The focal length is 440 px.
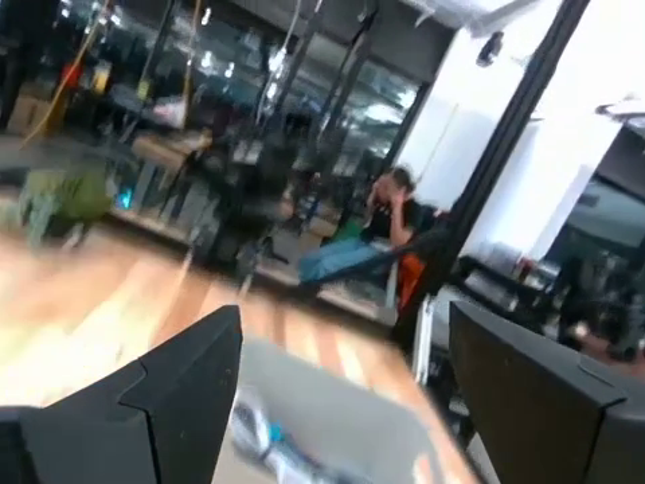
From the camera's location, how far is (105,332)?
0.45m

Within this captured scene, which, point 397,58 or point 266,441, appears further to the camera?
point 397,58

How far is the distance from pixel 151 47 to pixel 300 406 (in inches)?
177.17

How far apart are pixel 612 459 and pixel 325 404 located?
38.1 cm

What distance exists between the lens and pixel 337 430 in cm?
41.9

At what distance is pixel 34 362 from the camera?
0.36 metres

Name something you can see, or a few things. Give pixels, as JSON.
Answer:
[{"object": "person", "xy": [372, 229]}]

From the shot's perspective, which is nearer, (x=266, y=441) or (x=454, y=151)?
(x=266, y=441)

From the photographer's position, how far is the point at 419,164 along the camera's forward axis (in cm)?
484.1

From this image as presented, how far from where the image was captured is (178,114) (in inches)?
149.04

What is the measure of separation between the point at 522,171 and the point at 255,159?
13.948 feet

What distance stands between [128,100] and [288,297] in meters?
3.60

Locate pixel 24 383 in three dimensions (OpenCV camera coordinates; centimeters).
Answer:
(-24.1, 11.5, 33.7)

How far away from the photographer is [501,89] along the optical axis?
4.43m

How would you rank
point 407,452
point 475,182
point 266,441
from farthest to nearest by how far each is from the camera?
point 475,182 > point 407,452 > point 266,441

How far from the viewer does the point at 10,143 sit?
3.73 m

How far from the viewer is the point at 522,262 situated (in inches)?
168.32

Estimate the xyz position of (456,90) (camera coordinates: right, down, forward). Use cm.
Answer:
(139.3, -158.2, 462.2)
